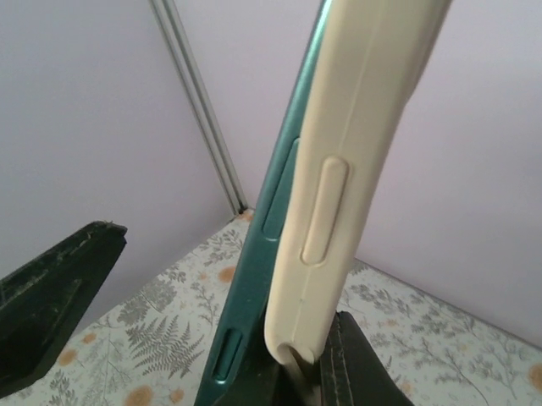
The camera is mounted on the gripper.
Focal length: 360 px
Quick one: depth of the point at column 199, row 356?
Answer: 0.55 metres
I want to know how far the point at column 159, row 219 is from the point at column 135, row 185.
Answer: 0.09 metres
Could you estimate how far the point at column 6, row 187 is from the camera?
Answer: 0.58 metres
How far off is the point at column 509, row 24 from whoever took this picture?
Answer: 0.27 metres
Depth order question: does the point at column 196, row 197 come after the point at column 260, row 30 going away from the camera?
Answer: yes
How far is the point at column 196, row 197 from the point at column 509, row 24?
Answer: 0.64 metres
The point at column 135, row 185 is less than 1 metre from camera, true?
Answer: yes
